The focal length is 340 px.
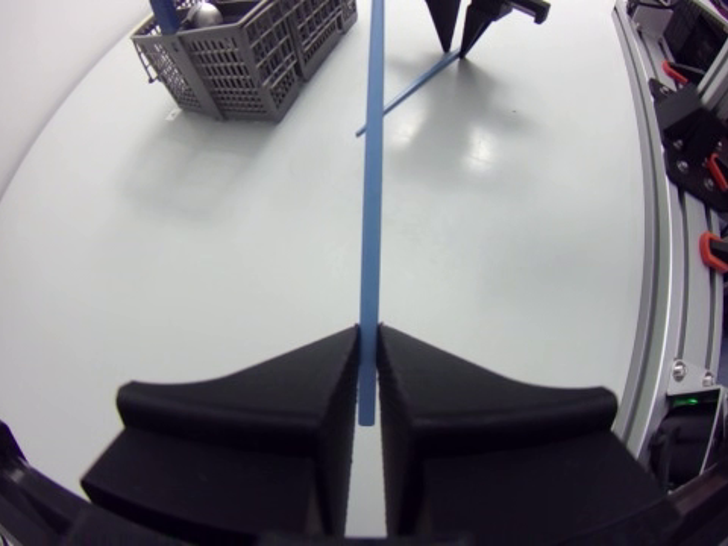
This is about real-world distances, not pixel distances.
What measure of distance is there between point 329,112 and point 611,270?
286 millimetres

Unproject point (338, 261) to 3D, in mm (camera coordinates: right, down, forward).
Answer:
(-18, -8, 248)

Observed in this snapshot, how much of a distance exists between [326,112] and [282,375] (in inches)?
11.41

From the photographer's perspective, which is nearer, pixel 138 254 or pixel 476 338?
pixel 476 338

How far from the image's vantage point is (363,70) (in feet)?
1.032

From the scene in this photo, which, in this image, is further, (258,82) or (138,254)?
(138,254)

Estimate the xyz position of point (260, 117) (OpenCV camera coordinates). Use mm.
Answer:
(-100, -146, 293)

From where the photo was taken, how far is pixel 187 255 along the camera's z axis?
10.28 inches

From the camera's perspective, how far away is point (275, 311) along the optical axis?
0.240 m

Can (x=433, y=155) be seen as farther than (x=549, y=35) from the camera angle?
No

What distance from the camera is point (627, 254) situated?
22.8 cm

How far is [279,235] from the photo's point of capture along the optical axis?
0.259 metres

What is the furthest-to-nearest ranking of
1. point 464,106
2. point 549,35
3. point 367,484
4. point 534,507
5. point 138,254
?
point 549,35
point 464,106
point 138,254
point 367,484
point 534,507

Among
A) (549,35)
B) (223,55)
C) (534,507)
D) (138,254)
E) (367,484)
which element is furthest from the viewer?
(549,35)

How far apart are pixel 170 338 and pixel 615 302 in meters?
0.350

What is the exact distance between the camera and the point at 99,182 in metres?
0.304

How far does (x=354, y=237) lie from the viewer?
0.253 m

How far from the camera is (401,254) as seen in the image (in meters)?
0.246

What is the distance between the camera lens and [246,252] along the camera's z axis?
0.843 feet

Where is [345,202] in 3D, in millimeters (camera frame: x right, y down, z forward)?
(-15, -55, 263)

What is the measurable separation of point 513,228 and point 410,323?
0.355 ft

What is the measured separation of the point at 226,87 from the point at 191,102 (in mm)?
71

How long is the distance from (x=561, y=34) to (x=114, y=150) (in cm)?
60.5
